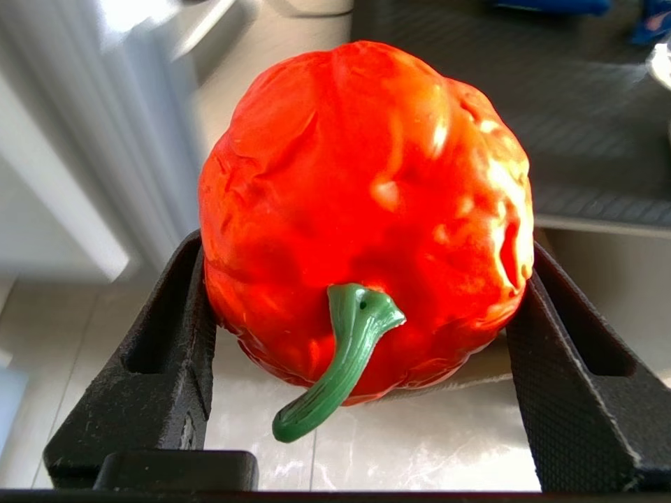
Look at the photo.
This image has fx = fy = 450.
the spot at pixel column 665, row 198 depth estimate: 40.9 centimetres
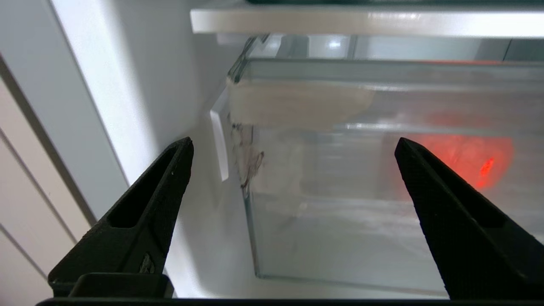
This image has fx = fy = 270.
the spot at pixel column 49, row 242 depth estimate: 20.3 centimetres
